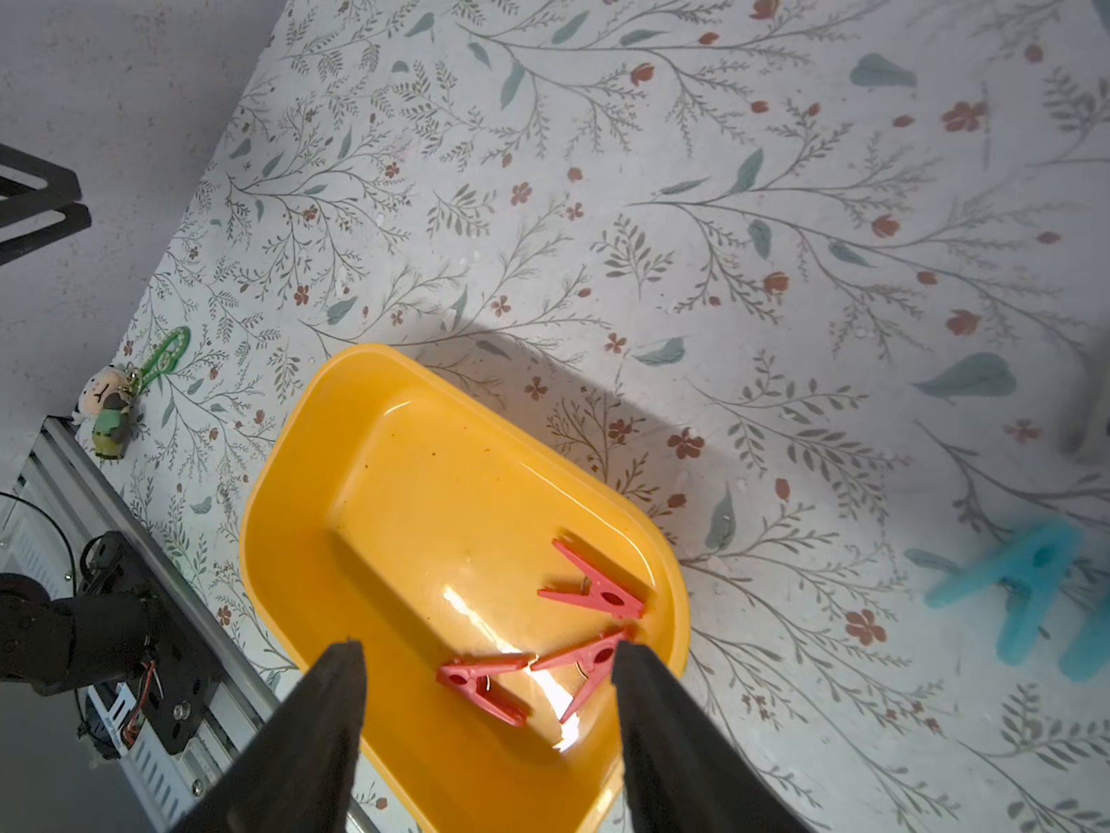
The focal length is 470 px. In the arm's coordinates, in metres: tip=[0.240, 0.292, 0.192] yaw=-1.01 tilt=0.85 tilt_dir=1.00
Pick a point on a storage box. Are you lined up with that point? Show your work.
Storage box: at (302, 461)
Going straight down, the gripper lands at: (631, 601)
Offset right in the picture: about -0.198 m
Offset up in the picture: about 0.075 m
Picture right, in the arm's axes = (cos(yaw), sin(yaw)) = (cos(-1.01), sin(-1.01)) = (0.532, -0.847)
Picture up, in the arm's axes = (-sin(yaw), cos(yaw)) = (0.847, 0.532)
Move = offset right * picture right + offset up * picture up = -0.198 * (0.532, -0.847) + 0.075 * (0.847, 0.532) = (-0.042, 0.208) m
Goal = tip + move = (0.240, 0.292) + (-0.042, 0.208) = (0.198, 0.500) m
Length of the move = sqrt((-0.042)^2 + 0.208^2) = 0.212 m
Lined up (within 0.02 m)? 0.212 >= 0.02, so no
